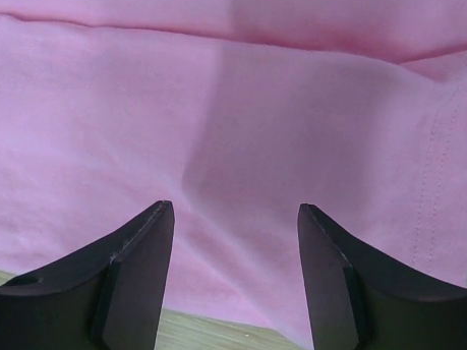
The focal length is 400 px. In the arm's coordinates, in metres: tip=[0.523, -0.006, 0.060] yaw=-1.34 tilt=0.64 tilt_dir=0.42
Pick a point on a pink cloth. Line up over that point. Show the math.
Pink cloth: at (240, 71)
Spot straight below the gripper: (246, 182)
Error right in the image ≈ -0.003 m
Error up in the image ≈ 0.051 m
Image right, in the arm's axes = (cos(yaw), sin(yaw)) = (cos(-1.34), sin(-1.34)) = (0.229, -0.973)
Image up, in the arm's axes = (-sin(yaw), cos(yaw)) = (0.973, 0.229)
Move = error right · image right + error up · image up = -0.003 · (0.229, -0.973) + 0.051 · (0.973, 0.229) = (0.049, 0.015) m
Target = tip + move = (0.523, -0.006) + (0.049, 0.015) = (0.572, 0.009) m
Length of the move = √(0.049² + 0.015²) = 0.051 m
Lined up to begin with (within 0.02 m)? 0.051 ≥ 0.02, so no
